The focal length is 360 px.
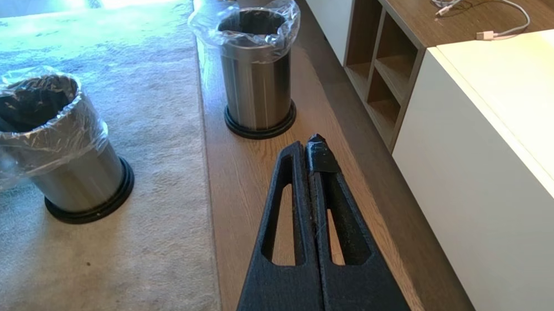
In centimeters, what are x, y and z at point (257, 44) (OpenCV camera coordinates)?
(-4.8, -26.4, 86.1)

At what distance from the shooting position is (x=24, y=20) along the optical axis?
1.607 metres

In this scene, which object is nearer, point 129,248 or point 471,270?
point 471,270

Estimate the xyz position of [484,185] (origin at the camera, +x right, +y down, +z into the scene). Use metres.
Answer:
(0.338, 0.050, 0.581)

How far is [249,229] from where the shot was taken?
0.880 metres

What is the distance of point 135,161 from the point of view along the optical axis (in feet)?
3.393

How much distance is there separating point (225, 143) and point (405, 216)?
0.549 metres

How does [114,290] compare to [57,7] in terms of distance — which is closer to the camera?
[114,290]

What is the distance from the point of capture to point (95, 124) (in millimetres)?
811

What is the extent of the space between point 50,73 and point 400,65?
0.808 metres

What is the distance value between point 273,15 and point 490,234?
0.753 m

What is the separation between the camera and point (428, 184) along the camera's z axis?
0.755 metres

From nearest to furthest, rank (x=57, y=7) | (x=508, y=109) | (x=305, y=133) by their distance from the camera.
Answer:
1. (x=508, y=109)
2. (x=305, y=133)
3. (x=57, y=7)

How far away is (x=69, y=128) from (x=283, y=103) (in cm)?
55.9

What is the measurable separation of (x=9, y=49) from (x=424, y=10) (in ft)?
5.123

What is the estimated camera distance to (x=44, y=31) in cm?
153.5

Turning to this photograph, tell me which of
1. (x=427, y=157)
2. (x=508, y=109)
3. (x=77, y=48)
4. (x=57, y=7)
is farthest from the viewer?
(x=57, y=7)

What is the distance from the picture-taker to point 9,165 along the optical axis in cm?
71.3

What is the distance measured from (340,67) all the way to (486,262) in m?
0.881

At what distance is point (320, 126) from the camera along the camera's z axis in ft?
3.662

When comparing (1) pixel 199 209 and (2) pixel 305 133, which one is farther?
(2) pixel 305 133

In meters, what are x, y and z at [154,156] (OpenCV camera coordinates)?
(-0.358, 0.005, 1.045)

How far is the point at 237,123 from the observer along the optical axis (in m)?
1.108
